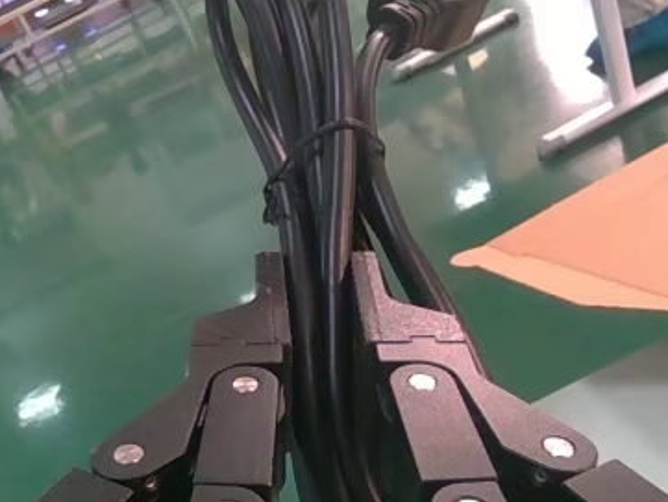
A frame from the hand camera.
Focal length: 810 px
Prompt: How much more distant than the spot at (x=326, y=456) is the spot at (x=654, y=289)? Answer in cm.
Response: 25.8

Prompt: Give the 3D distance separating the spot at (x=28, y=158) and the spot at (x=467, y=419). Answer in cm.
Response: 407.0

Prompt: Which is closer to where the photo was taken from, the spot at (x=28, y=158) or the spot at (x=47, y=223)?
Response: spot at (x=47, y=223)

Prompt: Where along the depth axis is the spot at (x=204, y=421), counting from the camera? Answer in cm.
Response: 11.0

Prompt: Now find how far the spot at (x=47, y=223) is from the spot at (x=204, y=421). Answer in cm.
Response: 310.4

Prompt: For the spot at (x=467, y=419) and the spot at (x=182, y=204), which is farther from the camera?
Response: spot at (x=182, y=204)

